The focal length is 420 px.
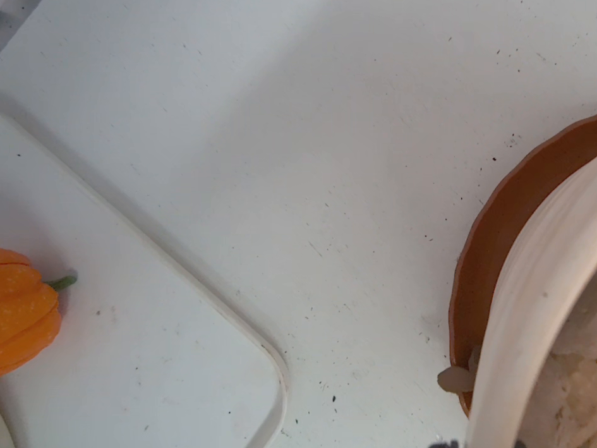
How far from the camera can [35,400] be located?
1.049 feet

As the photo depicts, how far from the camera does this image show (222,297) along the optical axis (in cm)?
26.5

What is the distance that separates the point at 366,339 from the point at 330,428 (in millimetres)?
50

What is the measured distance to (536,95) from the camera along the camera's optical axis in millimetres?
189

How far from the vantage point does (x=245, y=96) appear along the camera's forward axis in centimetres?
26.2

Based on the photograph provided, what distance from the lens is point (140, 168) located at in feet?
0.959

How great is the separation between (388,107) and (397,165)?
0.098ft

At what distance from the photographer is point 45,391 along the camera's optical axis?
12.51 inches

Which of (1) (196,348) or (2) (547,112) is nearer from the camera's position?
(2) (547,112)

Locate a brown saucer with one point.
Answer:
[503,229]

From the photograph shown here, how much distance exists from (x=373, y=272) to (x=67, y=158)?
20.4 cm

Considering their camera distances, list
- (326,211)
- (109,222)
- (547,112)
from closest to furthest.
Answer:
(547,112)
(326,211)
(109,222)

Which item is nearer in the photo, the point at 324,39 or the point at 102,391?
the point at 324,39

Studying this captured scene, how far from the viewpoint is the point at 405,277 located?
22.0 cm

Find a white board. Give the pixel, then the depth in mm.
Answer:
[134, 334], 292 mm

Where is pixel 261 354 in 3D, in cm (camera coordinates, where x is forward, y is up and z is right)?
(25.4, -6.7, -1.6)

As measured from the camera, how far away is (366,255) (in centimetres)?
22.8

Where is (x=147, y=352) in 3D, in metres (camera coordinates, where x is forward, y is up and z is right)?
(0.288, -0.069, -0.080)

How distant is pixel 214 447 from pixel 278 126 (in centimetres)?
17.5
